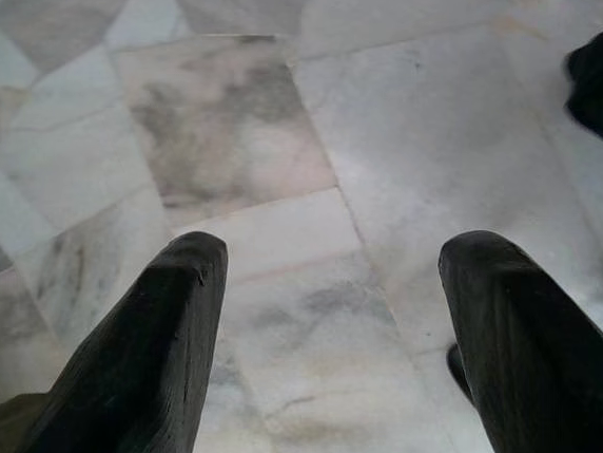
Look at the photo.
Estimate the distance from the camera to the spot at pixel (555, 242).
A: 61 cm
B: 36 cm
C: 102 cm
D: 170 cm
A
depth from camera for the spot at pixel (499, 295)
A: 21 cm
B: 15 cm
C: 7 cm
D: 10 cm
C
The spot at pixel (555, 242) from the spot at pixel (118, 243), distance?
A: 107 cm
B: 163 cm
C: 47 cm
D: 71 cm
D
